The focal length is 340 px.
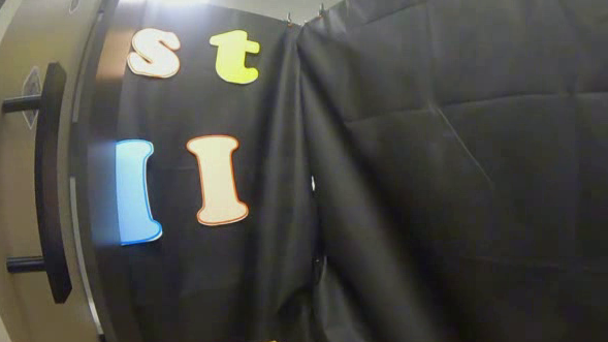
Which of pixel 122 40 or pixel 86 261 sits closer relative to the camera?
pixel 86 261

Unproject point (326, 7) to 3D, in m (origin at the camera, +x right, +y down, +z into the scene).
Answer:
(0.077, -0.878, 1.375)

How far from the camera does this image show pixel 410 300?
77.3 cm

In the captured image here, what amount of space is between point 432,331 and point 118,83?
95.8 centimetres

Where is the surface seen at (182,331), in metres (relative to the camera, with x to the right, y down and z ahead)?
(-0.377, 0.510, 0.816)

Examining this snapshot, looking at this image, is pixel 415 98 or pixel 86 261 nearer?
pixel 86 261

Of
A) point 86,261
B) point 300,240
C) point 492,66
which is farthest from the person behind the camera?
point 300,240

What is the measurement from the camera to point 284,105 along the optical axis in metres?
1.25

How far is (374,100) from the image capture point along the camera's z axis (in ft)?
3.00

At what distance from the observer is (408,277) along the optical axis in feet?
2.61

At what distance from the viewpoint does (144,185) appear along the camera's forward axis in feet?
2.63

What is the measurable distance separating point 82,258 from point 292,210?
0.85 m

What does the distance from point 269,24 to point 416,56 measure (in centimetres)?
82.4

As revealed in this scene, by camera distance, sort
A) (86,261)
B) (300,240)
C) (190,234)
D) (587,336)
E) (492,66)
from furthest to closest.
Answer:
(300,240) > (190,234) > (492,66) > (587,336) > (86,261)

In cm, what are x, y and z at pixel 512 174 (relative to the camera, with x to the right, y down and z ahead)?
(40.6, -0.8, 55.7)

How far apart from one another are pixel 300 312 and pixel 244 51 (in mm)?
1141

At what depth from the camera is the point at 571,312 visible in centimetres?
41.1

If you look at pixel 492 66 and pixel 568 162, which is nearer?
pixel 568 162

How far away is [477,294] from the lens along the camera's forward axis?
23.38 inches

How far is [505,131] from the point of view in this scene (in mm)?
579

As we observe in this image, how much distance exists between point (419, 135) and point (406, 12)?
0.46 m

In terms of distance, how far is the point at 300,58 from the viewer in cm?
133.3

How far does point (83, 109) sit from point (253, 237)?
822 mm
